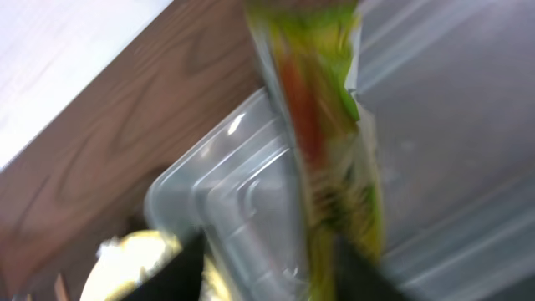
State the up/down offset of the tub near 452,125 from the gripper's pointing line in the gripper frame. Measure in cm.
Up 0.3 cm.
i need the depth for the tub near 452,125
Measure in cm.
20.3 cm.
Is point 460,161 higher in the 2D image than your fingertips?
Yes.
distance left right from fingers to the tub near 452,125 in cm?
Right 14.1 cm.
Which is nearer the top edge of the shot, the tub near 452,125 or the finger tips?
The tub near 452,125.
